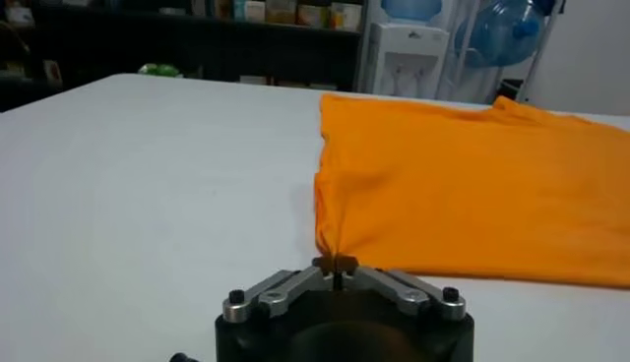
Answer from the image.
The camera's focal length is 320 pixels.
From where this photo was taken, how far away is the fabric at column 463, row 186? About 12.8 inches from the camera.
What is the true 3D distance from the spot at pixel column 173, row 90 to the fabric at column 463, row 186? roughly 19.5 inches
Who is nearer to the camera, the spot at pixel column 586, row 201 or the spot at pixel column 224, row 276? The spot at pixel column 224, row 276 is in front.
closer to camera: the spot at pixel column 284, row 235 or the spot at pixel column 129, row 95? Should be the spot at pixel column 284, row 235.
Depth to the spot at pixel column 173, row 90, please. Roughly 22.2 inches.
